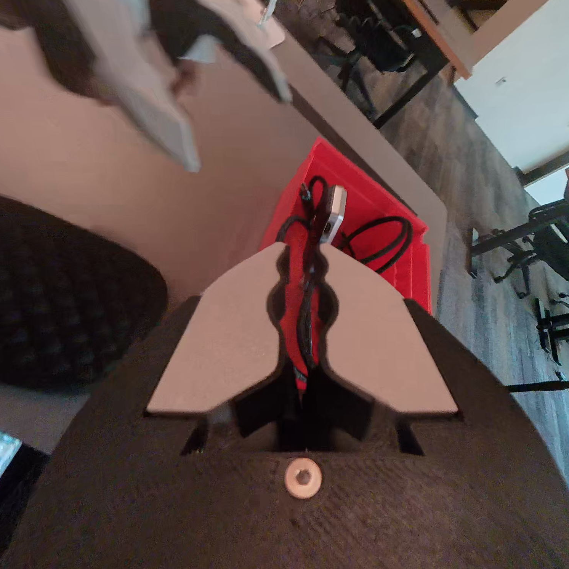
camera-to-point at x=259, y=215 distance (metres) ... 0.41
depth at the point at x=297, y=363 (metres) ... 0.35
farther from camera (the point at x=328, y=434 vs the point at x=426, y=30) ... point at x=426, y=30
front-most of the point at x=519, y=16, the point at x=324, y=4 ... point at x=324, y=4
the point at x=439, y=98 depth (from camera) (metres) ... 3.38
